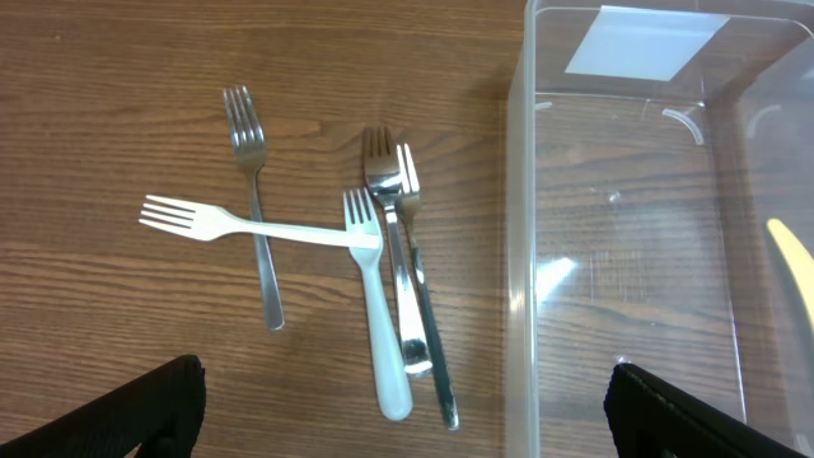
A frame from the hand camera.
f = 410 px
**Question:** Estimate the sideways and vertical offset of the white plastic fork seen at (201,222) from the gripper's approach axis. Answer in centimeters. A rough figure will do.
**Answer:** left: 15cm; down: 6cm

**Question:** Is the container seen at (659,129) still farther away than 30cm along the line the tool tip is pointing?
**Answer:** no

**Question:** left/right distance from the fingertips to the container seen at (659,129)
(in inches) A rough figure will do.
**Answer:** right: 8in

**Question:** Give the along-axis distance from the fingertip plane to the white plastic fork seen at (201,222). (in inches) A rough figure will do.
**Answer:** 8in

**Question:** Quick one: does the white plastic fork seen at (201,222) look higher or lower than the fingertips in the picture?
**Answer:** higher

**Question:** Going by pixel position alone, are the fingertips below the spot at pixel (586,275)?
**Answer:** yes

